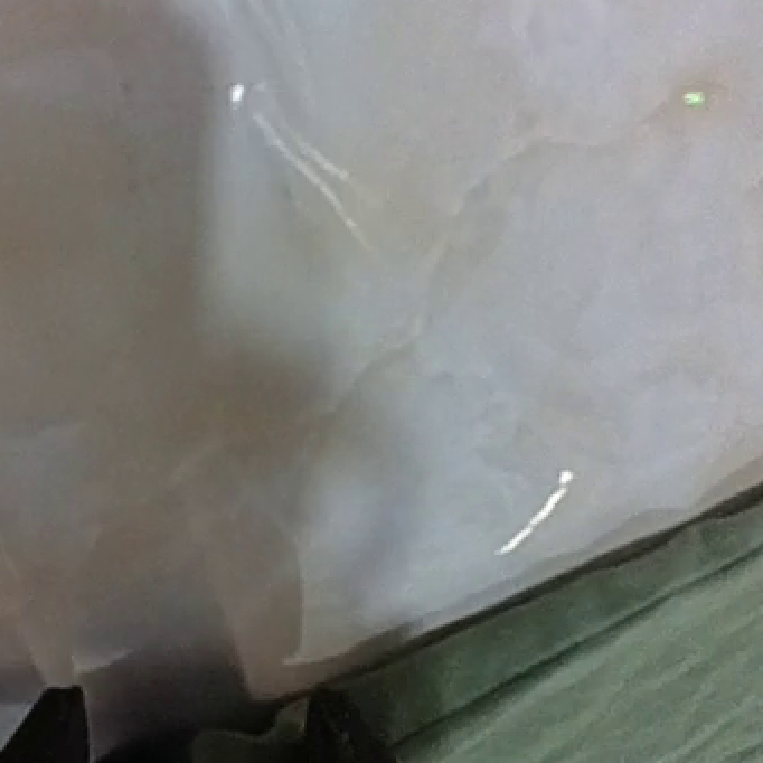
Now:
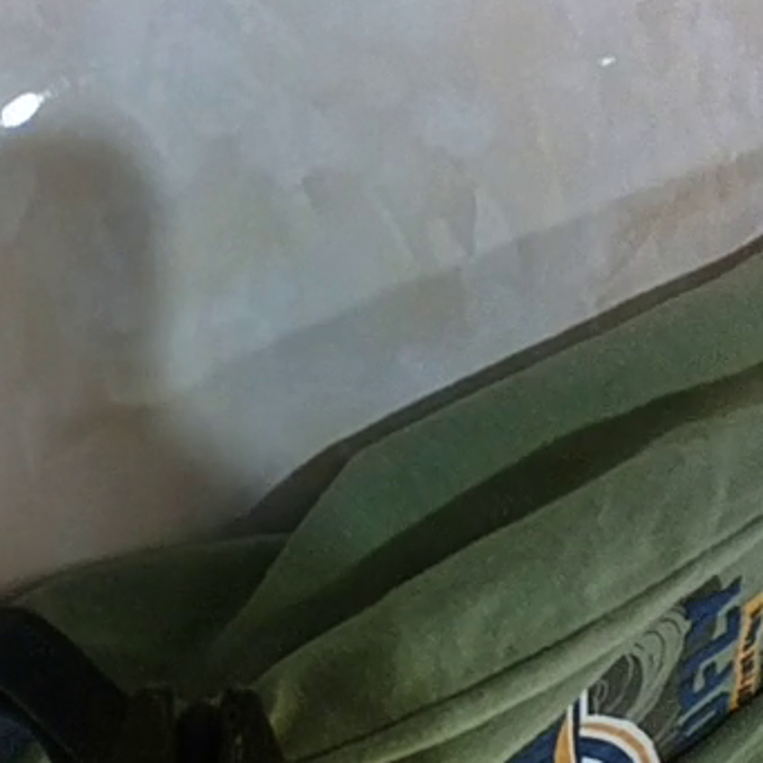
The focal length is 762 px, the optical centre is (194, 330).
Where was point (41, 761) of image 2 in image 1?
out of view
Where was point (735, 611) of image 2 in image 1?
out of view
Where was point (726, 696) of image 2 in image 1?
out of view
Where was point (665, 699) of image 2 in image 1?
out of view
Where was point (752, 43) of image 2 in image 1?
out of view
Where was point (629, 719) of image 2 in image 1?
out of view
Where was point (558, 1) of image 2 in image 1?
out of view
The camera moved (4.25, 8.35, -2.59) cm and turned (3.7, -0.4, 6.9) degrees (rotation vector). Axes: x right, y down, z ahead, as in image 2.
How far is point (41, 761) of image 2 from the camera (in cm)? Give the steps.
Match in image 1: out of view, so can't triangulate
Depth by eye ≈ 14.2 cm
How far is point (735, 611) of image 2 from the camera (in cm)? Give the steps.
Match in image 1: out of view, so can't triangulate
Depth by eye ≈ 19.2 cm
